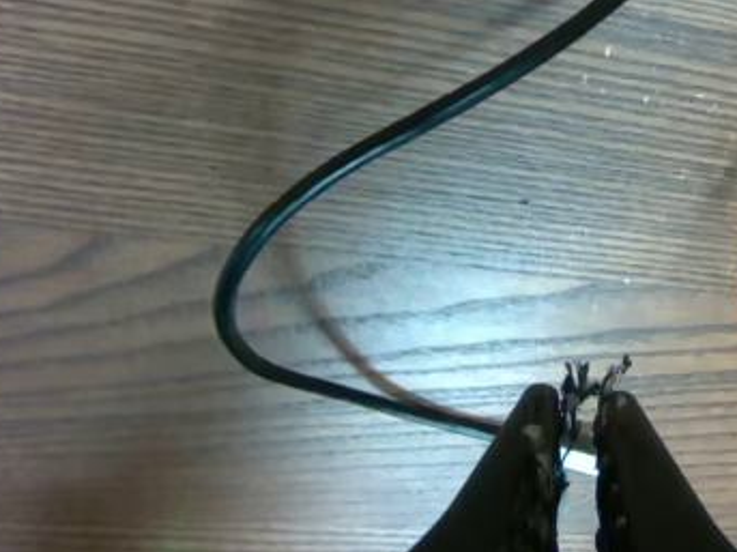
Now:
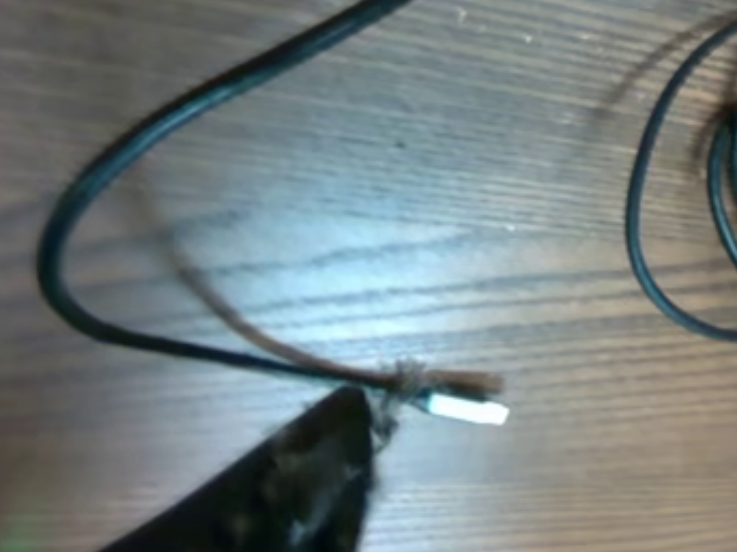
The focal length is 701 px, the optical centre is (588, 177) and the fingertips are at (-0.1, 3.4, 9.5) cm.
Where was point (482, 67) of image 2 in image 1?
[602, 127]
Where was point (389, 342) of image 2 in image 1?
[509, 391]
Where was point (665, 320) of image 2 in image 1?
out of view
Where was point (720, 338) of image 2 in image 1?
out of view
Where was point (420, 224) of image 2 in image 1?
[540, 277]
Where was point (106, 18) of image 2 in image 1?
[270, 90]
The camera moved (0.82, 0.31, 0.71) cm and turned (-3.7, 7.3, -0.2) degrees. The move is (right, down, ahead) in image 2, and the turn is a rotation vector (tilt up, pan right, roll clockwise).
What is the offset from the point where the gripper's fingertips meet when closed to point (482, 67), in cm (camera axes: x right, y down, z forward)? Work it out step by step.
In image 1: (602, 127)
Lens distortion: small
Without the rotation = (602, 127) rotated by (3.7, -7.3, 0.2) degrees = (512, 81)
Disparity in x = 512 - 482 = 30 px
Pixels from centre = 512 - 588 = -76 px
Depth = (focal length * move right - pixels from centre * move ahead) / disparity = (701 * 0.82 - (-76) * 0.71) / 30 = (574.82 - (-53.96)) / 30 = 628.78 / 30 = 21.0 cm
Right of the camera = (x - centre x) * depth / focal length = (482 - 588) * 21.0 / 701 = -3.2 cm
Down from the camera = (y - centre y) * depth / focal length = (67 - 177) * 21.0 / 701 = -3.3 cm
From the fingertips = (right, down, depth) - fingertips = (-3.2, -3.3, 21.0) - (-0.1, 3.4, 9.5) = (-3.1, -6.7, 11.5) cm
Between the fingers? no
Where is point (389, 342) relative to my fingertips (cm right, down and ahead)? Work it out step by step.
In image 1: (509, 391)
Lens distortion: small
Without the rotation = (509, 391) rotated by (3.7, -7.3, 0.2) degrees = (418, 346)
Disparity in x = 418 - 389 = 29 px
Pixels from centre = 418 - 588 = -170 px
Depth = (focal length * move right - pixels from centre * move ahead) / disparity = (701 * 0.82 - (-170) * 0.71) / 29 = (574.82 - (-120.7)) / 29 = 695.52 / 29 = 24.0 cm
Right of the camera = (x - centre x) * depth / focal length = (389 - 588) * 24.0 / 701 = -6.8 cm
Down from the camera = (y - centre y) * depth / focal length = (342 - 177) * 24.0 / 701 = 5.6 cm
From the fingertips = (right, down, depth) - fingertips = (-6.8, 5.6, 24.0) - (-0.1, 3.4, 9.5) = (-6.7, 2.2, 14.5) cm
Between the fingers? no
